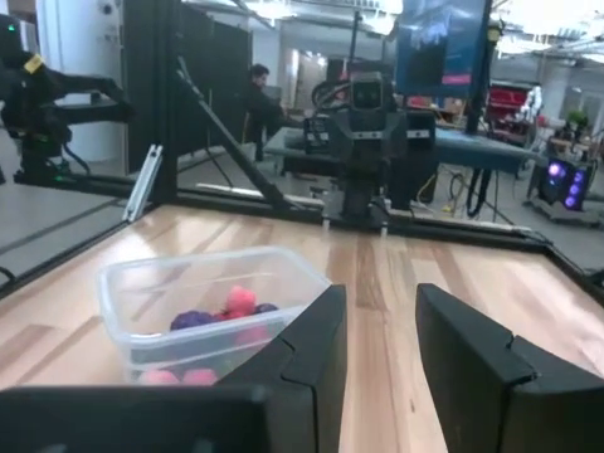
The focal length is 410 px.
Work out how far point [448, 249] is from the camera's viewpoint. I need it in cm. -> 70.8 centimetres.
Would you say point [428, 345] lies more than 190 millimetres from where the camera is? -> No.
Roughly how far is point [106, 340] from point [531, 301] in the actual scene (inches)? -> 20.5 inches.
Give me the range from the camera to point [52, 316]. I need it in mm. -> 420 millimetres.
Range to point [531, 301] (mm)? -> 540 millimetres.
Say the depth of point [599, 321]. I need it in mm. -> 500 millimetres.
